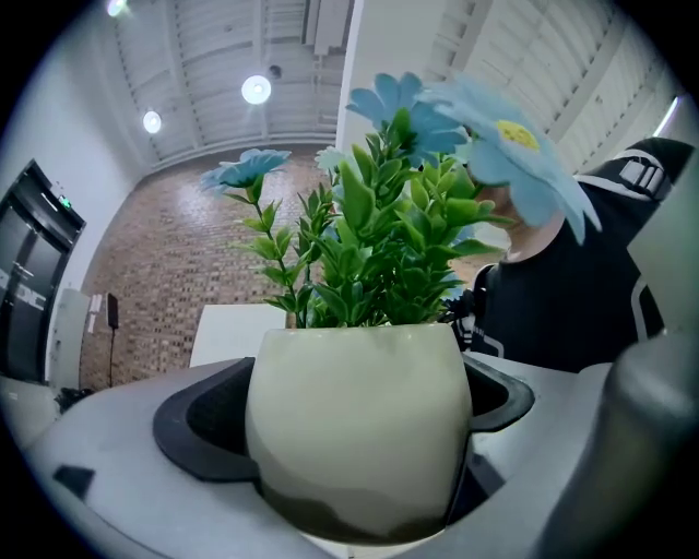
Input: How far is the spot at pixel (295, 159) from me, looking through this camera? (in m)
Output: 2.72
Input: What's the distance to the spot at pixel (215, 259) from the camera position? (in m)
Output: 1.60
Input: What's the camera's distance to the spot at pixel (256, 144)? (in m)
Output: 2.88
Input: Estimate the distance from the camera to the spot at pixel (217, 359). (in m)
Output: 1.10
Input: How far away does the spot at pixel (244, 276) sit from the point where this was shot? (in m)
Output: 1.59
Input: Please tell me the depth of the spot at pixel (299, 201) as seen from the camera. (in m)
Output: 2.19
Input: Looking at this photo, what's the depth of the spot at pixel (298, 180)? (in m)
Output: 2.42
